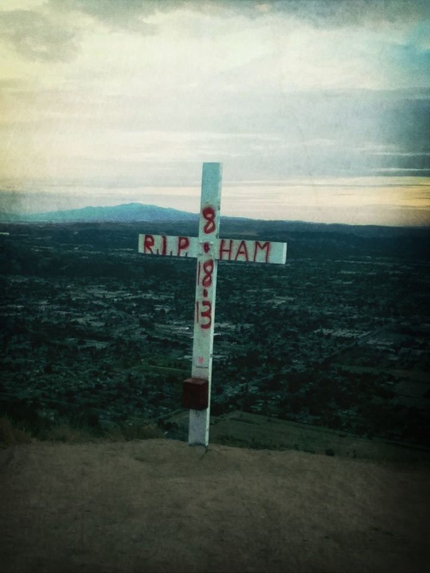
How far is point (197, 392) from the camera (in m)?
3.428
